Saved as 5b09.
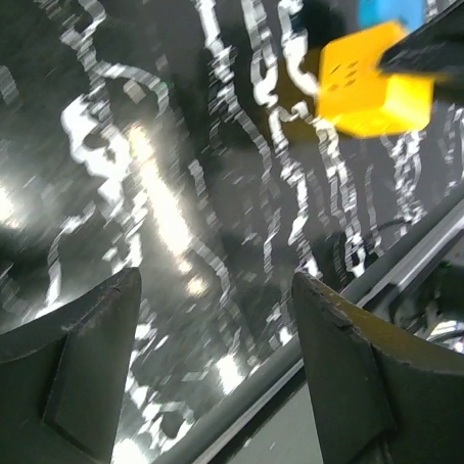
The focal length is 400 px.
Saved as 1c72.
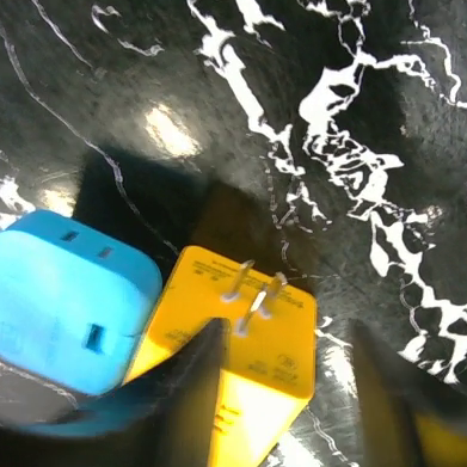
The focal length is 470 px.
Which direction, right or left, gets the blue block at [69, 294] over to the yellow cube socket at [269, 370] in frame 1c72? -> Right
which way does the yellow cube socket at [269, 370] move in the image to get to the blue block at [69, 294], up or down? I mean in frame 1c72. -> Up
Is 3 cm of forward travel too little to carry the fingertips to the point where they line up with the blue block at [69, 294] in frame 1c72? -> No
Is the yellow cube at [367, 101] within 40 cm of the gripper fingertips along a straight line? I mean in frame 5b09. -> Yes
